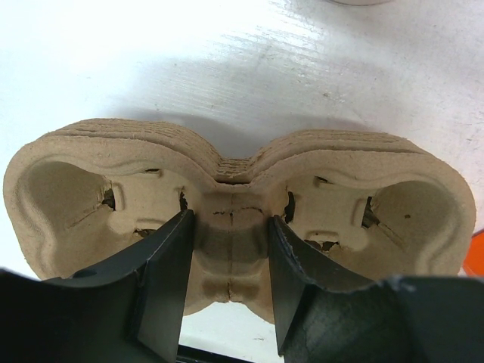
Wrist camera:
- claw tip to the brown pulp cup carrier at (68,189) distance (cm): 8.8
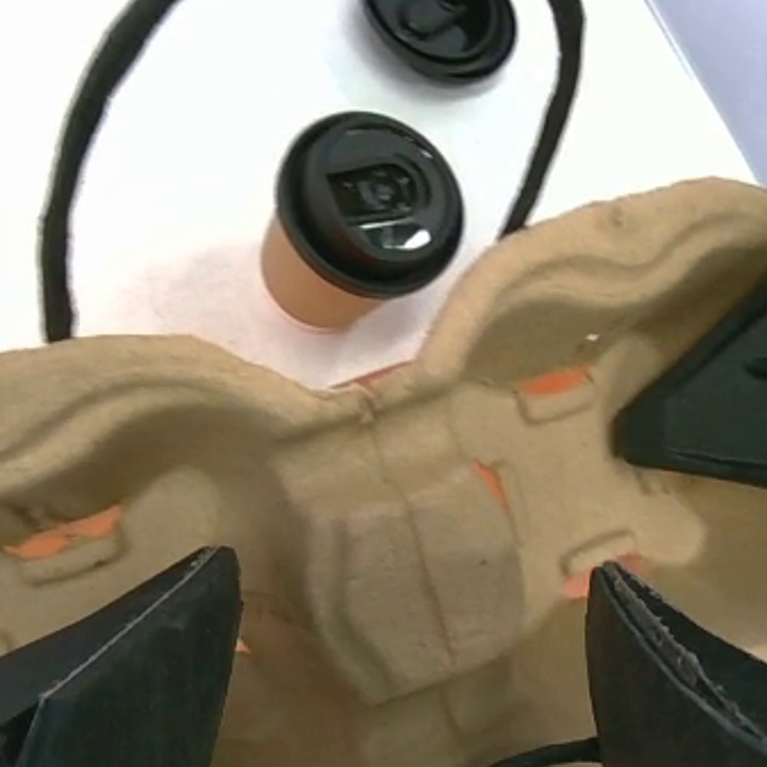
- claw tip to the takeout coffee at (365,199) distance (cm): 28.0
